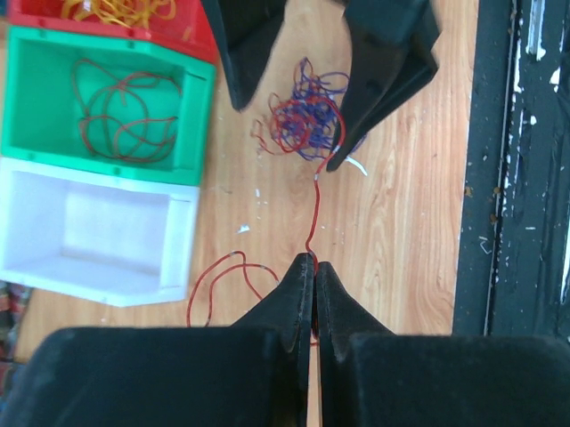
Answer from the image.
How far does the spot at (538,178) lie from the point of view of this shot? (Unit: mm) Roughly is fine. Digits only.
354

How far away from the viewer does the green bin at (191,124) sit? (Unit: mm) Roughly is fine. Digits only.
384

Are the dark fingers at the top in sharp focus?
No, the dark fingers at the top look blurry.

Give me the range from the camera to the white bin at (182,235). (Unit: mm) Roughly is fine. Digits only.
400

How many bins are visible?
Three bins are visible.

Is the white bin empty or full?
Empty

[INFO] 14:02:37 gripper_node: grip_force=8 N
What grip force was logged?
The logged grip force was 8 N.

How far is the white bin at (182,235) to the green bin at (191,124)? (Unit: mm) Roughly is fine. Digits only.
111

